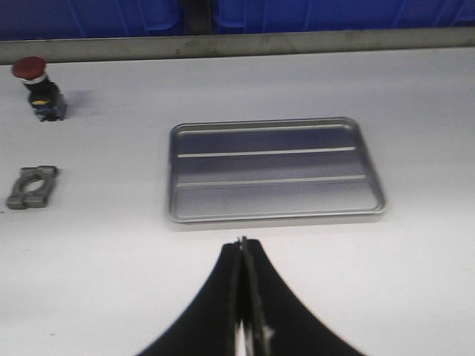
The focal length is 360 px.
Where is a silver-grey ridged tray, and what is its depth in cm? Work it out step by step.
Location: (283, 168)
Edge pixels: (171, 174), (372, 165)
Size in the image = √((372 − 171)² + (174 − 165)²) = 201 px
Actual size ≈ 23.3 cm
Depth = focal length × actual size ÷ size in the image = 360 × 23.3 ÷ 201 = 41.7 cm
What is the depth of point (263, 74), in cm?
54.4
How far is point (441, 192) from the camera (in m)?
0.410
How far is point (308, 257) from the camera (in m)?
0.361
